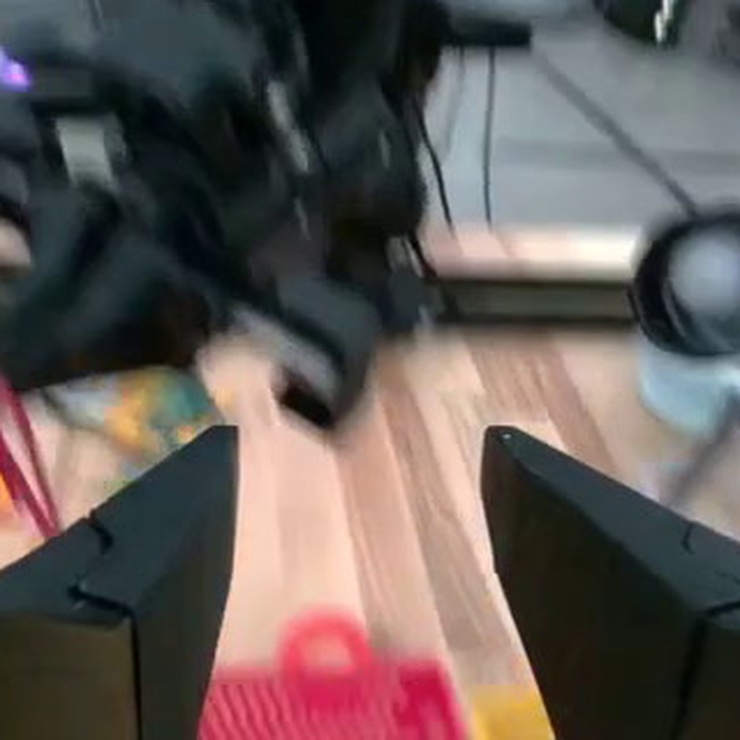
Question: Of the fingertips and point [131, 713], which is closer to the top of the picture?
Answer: The fingertips.

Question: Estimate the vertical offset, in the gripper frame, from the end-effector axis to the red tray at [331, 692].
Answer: Down by 23.1 cm.

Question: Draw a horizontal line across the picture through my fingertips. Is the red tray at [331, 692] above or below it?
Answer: Below.

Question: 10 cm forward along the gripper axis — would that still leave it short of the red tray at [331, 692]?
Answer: Yes.

